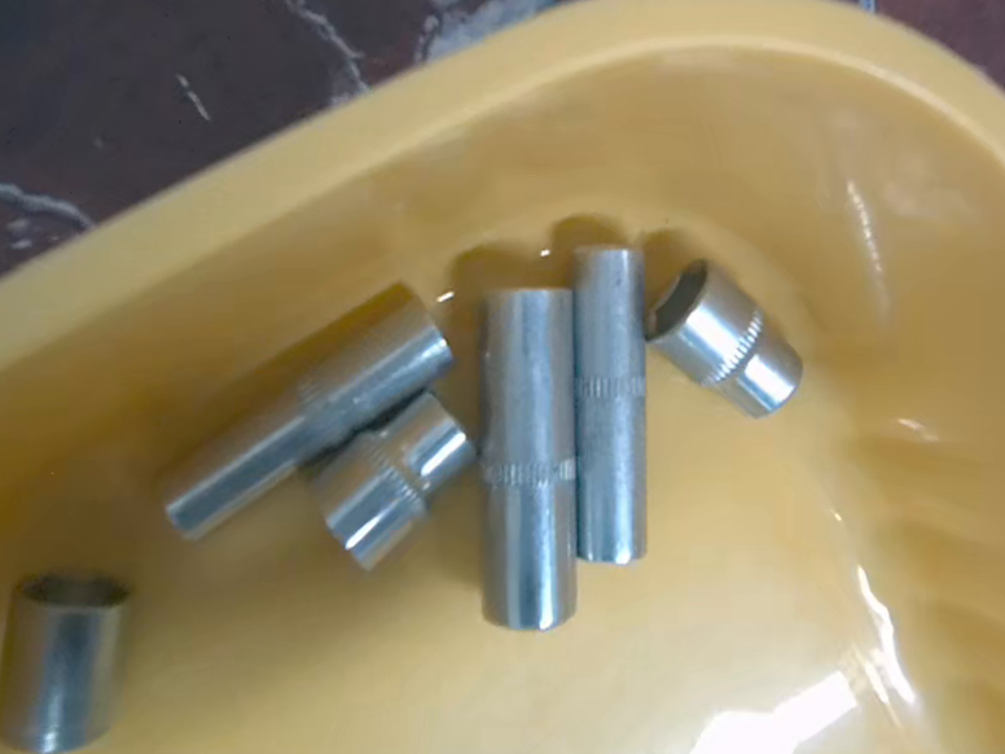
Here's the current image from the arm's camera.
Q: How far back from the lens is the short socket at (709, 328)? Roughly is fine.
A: That's 13 centimeters.
